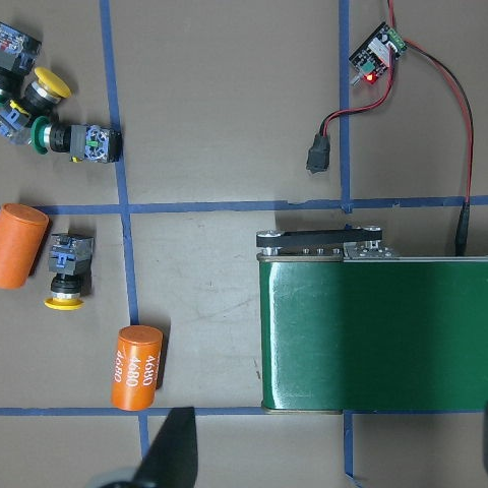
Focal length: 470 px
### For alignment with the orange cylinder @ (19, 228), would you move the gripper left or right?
left

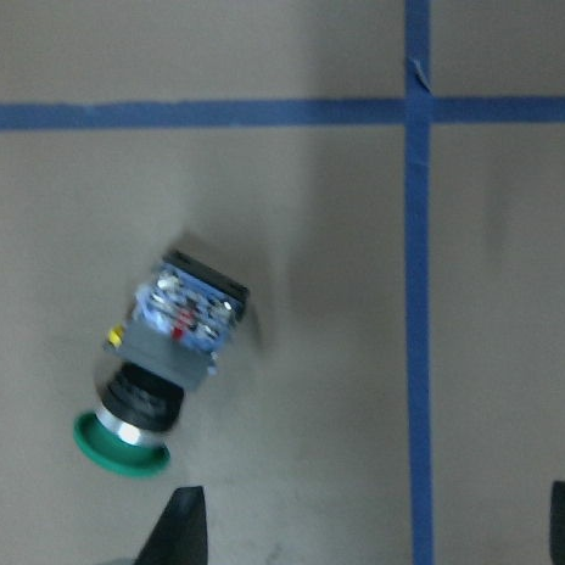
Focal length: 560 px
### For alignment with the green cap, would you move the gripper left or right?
left

